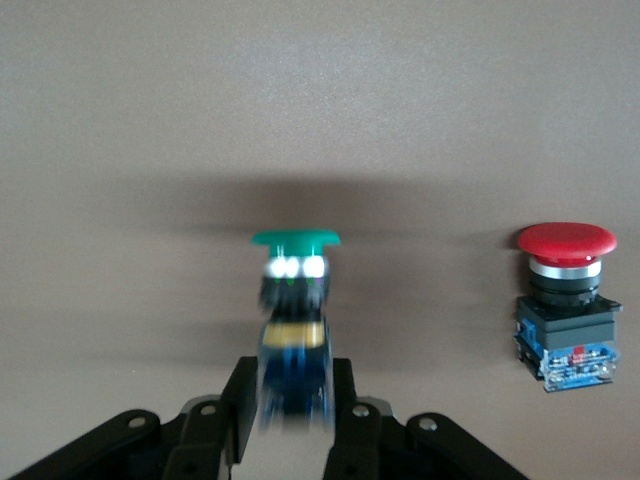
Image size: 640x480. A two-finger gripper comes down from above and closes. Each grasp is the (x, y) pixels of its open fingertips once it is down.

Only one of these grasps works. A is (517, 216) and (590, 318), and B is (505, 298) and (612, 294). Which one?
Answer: B

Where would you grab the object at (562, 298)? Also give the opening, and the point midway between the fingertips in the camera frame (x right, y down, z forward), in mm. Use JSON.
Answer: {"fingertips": [[498, 308], [617, 291]], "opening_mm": 61, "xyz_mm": [121, 30, 198]}

